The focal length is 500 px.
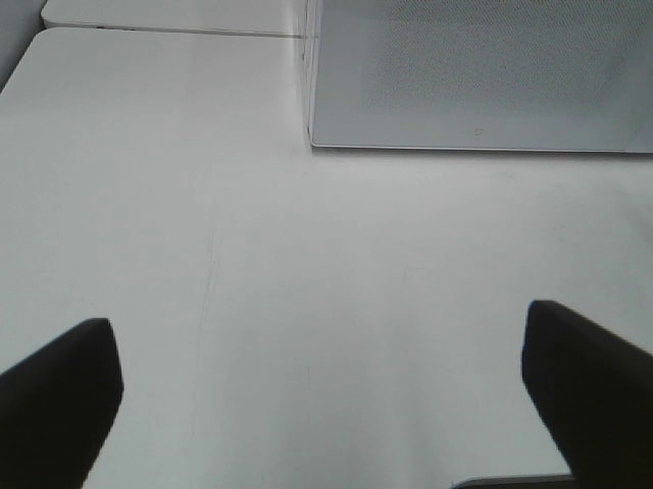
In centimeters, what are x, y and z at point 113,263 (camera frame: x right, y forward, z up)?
(-19.0, 45.6, -3.7)

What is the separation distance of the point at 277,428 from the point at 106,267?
211mm

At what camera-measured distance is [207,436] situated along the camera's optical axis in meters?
0.366

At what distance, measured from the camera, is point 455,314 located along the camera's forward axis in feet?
1.464

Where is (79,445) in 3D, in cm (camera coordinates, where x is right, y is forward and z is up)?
(-4.9, 10.2, -4.5)

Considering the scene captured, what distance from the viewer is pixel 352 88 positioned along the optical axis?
505 mm

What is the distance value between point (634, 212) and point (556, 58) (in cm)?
18.9

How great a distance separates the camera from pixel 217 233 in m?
0.486

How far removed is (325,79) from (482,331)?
0.275m

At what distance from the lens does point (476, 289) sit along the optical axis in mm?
463

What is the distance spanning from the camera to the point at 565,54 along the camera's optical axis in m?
0.495

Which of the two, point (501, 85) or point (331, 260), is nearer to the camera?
point (331, 260)

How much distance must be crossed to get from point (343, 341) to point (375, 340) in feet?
0.091

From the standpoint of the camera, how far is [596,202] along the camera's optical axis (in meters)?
0.551

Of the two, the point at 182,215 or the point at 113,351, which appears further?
the point at 182,215

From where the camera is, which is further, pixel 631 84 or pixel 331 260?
pixel 631 84

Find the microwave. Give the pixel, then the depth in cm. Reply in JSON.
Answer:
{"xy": [480, 71], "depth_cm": 50.2}

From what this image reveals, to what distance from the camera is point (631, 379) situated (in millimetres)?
85
